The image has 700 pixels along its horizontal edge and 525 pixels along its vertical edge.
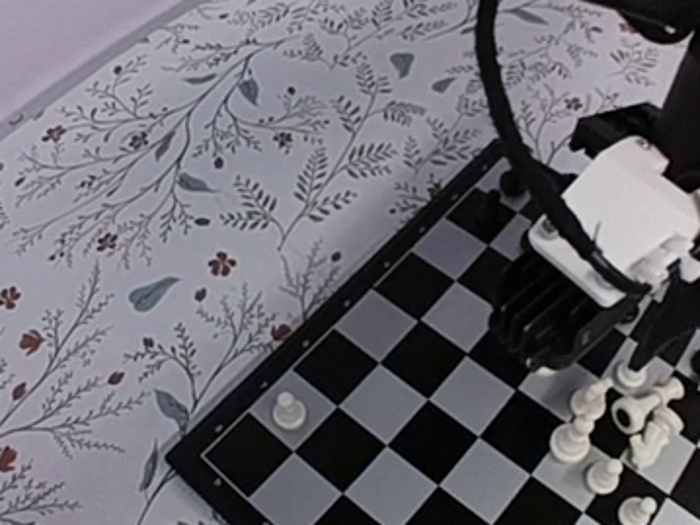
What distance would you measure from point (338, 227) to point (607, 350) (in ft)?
0.573

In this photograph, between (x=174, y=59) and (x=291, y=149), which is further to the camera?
(x=174, y=59)

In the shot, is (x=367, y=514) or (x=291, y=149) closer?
(x=367, y=514)

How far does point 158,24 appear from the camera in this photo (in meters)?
0.548

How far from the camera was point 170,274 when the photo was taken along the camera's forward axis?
1.281 feet

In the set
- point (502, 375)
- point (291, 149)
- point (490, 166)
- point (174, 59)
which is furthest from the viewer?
point (174, 59)

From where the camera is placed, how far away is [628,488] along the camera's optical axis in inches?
11.35

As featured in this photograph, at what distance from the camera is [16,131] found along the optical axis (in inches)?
18.57

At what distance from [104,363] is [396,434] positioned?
0.169 meters

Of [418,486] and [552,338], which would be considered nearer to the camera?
[552,338]

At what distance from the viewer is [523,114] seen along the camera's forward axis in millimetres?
458

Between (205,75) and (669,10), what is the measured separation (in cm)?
38.5

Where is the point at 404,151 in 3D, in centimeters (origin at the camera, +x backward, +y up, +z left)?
(-44.0, 7.4, -3.6)

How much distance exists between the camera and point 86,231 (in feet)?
1.352

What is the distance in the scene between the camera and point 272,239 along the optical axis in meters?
0.403

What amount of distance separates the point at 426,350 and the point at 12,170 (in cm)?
32.9

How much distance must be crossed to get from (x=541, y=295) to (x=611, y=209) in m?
0.041

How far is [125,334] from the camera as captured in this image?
368 mm

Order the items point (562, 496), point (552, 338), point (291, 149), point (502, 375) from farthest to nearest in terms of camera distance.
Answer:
point (291, 149)
point (502, 375)
point (562, 496)
point (552, 338)

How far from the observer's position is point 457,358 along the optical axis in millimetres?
335

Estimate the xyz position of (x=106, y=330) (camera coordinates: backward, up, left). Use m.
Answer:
(-0.370, -0.040, 0.142)

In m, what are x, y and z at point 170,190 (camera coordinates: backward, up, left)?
(-0.429, 0.048, 0.119)

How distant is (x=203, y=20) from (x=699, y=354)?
0.462 meters
